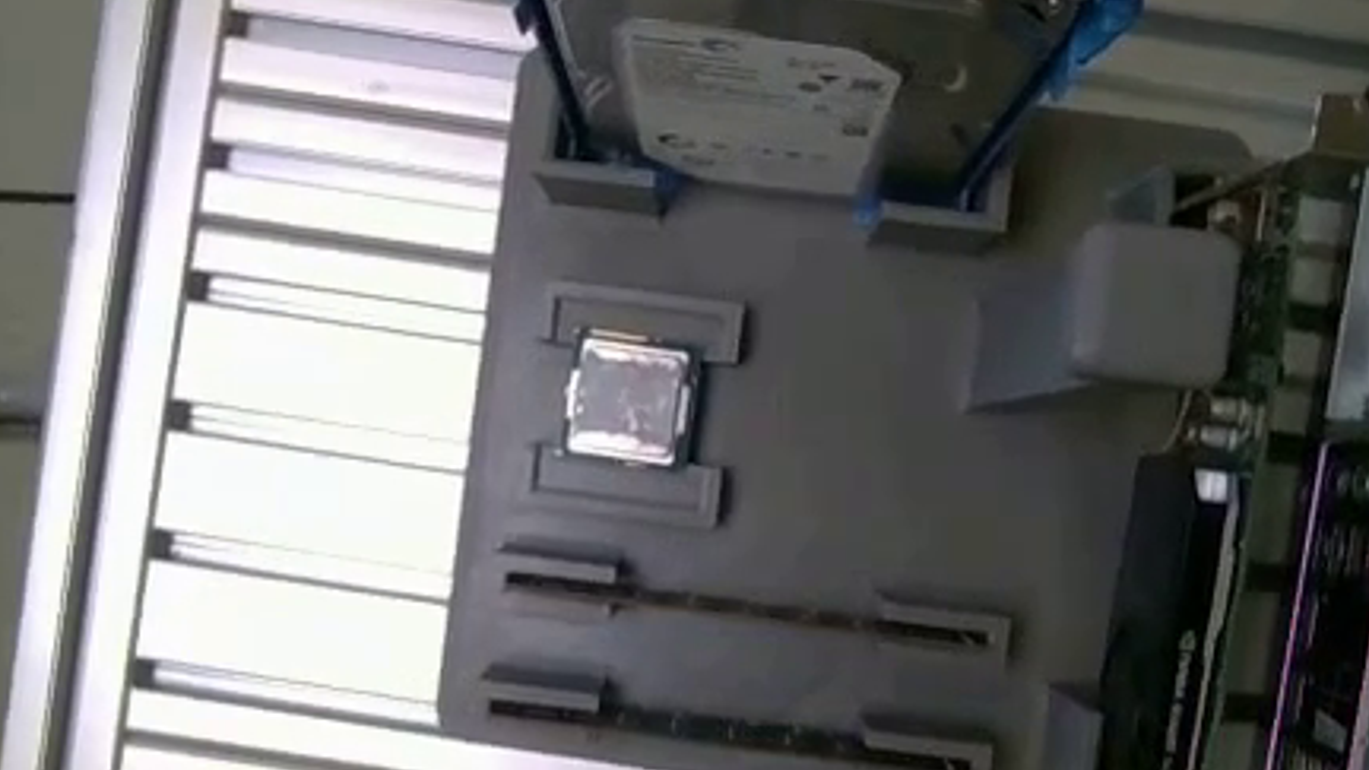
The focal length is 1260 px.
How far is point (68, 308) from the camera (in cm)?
37.3
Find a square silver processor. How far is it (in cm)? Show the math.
Location: (625, 385)
Endpoints: (570, 392), (692, 409)
Apparent span = sqrt((692 - 570)^2 + (409 - 392)^2) = 123 px
True span: about 3.5 cm
Depth = focal length * true span / apparent span = 1260 * 3.5 / 123 = 35.9 cm
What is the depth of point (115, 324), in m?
0.377
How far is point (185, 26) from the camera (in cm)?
37.4
